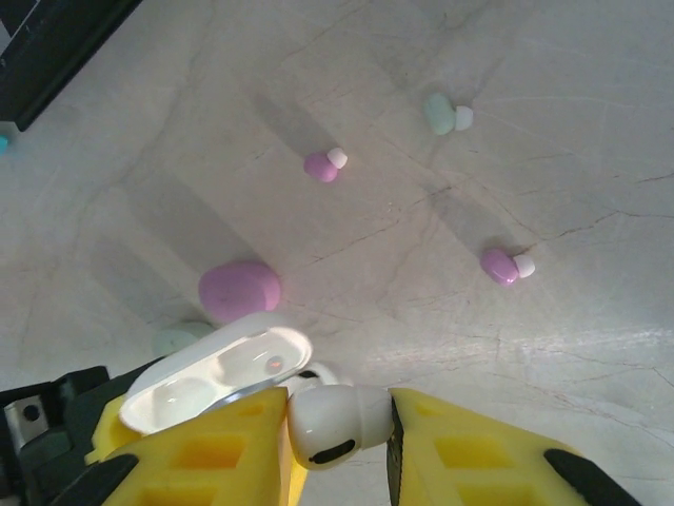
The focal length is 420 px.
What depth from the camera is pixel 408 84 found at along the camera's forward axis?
228 millimetres

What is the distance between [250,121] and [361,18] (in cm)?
9.5

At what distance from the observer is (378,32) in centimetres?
22.7

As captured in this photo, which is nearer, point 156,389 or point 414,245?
point 156,389

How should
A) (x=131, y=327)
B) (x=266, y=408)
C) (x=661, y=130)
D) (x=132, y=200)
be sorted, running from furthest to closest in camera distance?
(x=131, y=327), (x=132, y=200), (x=661, y=130), (x=266, y=408)

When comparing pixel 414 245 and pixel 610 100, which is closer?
pixel 610 100

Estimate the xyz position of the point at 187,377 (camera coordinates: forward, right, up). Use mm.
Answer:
(116, -41, -35)

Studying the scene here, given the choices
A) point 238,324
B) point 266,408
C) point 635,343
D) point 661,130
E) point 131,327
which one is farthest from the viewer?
point 131,327

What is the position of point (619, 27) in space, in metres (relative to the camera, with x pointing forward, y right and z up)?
(0.185, 0.130, 0.102)

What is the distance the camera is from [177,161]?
0.31 metres

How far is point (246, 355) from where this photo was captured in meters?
0.12

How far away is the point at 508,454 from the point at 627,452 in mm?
234

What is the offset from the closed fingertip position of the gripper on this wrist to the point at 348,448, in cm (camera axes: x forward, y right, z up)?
(-1.2, 0.2, -0.3)

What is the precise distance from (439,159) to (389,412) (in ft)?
0.58

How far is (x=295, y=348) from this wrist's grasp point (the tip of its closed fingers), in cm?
2.7

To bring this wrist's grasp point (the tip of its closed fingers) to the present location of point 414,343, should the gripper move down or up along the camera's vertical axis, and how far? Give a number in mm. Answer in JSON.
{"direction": "down", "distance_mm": 23}

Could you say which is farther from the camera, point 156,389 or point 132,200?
point 132,200

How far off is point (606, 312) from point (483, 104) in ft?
0.42

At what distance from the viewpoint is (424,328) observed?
0.26m

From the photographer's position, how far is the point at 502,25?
0.20 m

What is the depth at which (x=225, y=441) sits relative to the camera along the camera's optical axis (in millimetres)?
70

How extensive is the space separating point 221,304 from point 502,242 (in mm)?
189

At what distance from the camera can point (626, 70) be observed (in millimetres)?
188

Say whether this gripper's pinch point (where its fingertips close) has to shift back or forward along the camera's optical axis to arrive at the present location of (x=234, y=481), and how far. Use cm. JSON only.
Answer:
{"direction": "back", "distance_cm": 3.6}

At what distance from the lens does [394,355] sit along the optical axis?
27.8 cm

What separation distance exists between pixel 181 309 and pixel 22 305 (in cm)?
23.4

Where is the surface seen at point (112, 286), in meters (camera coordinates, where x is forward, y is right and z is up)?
(0.377, -0.202, -0.029)
